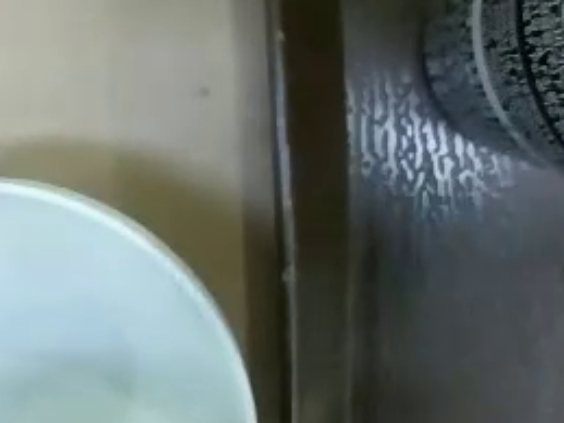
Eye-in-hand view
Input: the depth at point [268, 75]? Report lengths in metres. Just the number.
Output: 0.189
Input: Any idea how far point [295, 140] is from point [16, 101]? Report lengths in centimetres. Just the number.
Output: 6.9
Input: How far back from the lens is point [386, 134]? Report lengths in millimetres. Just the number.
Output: 190
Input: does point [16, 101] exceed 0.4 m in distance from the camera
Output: no
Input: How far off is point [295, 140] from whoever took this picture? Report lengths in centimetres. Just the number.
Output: 18.9
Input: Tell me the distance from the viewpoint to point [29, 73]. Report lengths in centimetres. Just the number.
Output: 18.6
